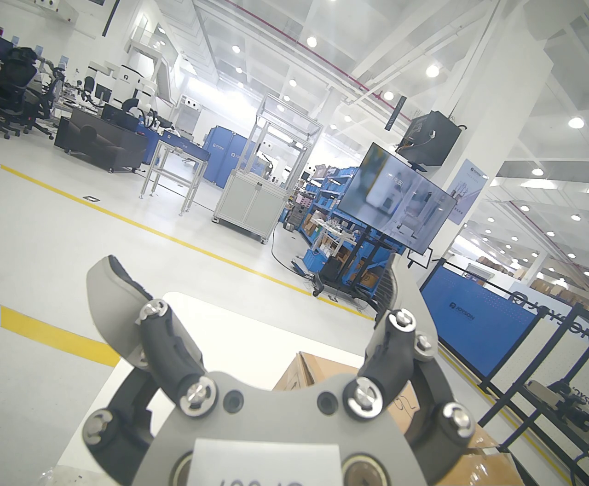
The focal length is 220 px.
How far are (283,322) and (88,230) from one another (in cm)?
174.8

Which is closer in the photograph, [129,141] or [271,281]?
[271,281]

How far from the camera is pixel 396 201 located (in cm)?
267.6

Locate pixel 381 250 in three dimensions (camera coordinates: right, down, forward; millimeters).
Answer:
(1526, 43, 3321)

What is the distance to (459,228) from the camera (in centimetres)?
354.2

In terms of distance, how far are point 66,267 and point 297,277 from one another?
2.293 m

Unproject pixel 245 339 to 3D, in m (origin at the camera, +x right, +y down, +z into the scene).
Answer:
(-0.085, 0.215, 0.511)

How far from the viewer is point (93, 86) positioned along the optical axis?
10.462ft

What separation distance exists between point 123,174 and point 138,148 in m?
0.558

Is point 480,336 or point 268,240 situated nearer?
point 480,336

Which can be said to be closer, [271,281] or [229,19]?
[271,281]

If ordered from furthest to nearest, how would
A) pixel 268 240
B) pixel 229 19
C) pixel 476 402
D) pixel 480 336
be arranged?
pixel 229 19, pixel 268 240, pixel 480 336, pixel 476 402

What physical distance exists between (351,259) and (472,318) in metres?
1.910

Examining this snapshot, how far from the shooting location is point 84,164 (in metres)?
3.141

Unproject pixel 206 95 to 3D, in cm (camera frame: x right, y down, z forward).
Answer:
(-239.7, -489.6, 686.9)

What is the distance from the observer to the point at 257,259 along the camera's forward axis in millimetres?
2863

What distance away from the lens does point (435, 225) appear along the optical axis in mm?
2850

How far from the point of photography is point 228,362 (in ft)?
1.409

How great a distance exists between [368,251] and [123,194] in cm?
341.8

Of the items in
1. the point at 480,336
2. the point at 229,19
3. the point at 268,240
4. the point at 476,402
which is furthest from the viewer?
the point at 229,19

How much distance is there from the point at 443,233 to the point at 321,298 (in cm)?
247.4

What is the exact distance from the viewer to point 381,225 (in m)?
2.745

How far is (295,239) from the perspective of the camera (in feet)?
17.551
